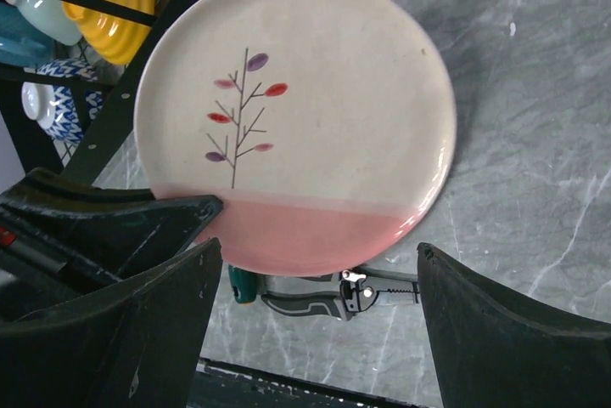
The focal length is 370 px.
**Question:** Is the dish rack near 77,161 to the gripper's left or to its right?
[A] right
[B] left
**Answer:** B

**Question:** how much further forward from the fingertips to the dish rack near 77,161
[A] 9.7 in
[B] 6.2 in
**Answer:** A

